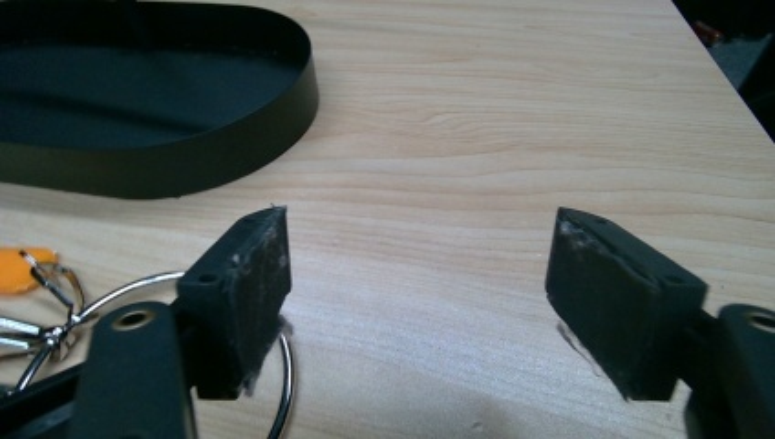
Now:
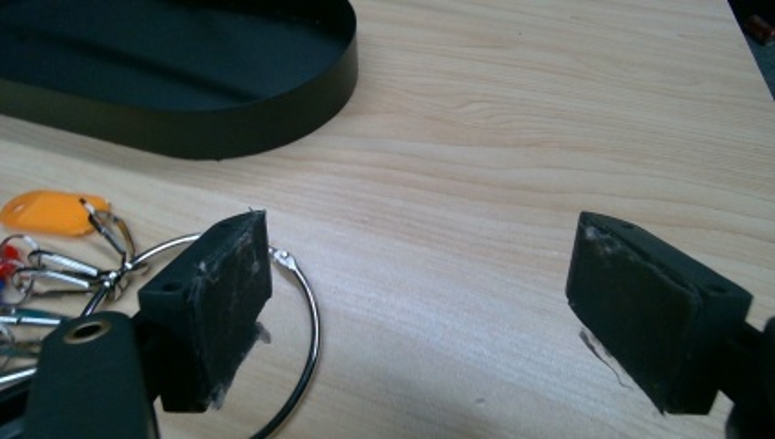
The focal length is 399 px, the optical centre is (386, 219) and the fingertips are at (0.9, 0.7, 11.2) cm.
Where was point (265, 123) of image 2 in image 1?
[224, 152]
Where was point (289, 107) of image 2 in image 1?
[247, 133]
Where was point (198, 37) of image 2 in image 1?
[152, 78]
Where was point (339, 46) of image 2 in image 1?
[296, 70]
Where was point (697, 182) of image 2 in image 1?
[671, 168]
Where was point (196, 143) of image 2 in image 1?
[152, 181]
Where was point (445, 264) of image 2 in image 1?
[424, 279]
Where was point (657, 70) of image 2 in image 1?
[615, 67]
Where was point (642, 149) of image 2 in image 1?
[612, 142]
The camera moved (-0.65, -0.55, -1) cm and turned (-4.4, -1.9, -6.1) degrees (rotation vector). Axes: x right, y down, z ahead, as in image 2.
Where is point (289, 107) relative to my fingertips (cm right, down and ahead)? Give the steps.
Match in image 1: (247, 133)
Lens distortion: small
Without the rotation = (247, 133) rotated by (4.4, 1.9, 6.1) degrees = (271, 88)
Shift in y = 88 - 107 = -19 px
Pixels from centre = 88 - 219 = -131 px
Depth = (focal length × move down - pixels from centre × move ahead) / shift = (399 × (-0.55) - (-131) × (-1)) / (-19) = (-219.45 - 131) / (-19) = -350.45 / (-19) = 18.4 cm
Right of the camera = (x - centre x) × depth / focal length = (289 - 386) × 18.4 / 399 = -4.5 cm
Down from the camera = (y - centre y) × depth / focal length = (107 - 219) × 18.4 / 399 = -5.2 cm
From the fingertips = (right, down, depth) - fingertips = (-4.5, -5.2, 18.4) - (0.9, 0.7, 11.2) = (-5.4, -5.9, 7.2) cm
Between the fingers? no
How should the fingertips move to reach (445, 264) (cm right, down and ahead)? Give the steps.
Match in image 1: (424, 279)
Lens distortion: small
Without the rotation = (424, 279) rotated by (4.4, 1.9, 6.1) degrees = (432, 253)
Shift in x = 432 - 445 = -13 px
Pixels from centre = 432 - 386 = 46 px
Depth = (focal length × move right - pixels from centre × move ahead) / shift = (399 × (-0.65) - 46 × (-1)) / (-13) = (-259.35 - (-46)) / (-13) = -213.35 / (-13) = 16.4 cm
Right of the camera = (x - centre x) × depth / focal length = (445 - 386) × 16.4 / 399 = 2.4 cm
Down from the camera = (y - centre y) × depth / focal length = (264 - 219) × 16.4 / 399 = 1.8 cm
From the fingertips = (right, down, depth) - fingertips = (2.4, 1.8, 16.4) - (0.9, 0.7, 11.2) = (1.5, 1.1, 5.2) cm
Between the fingers? no
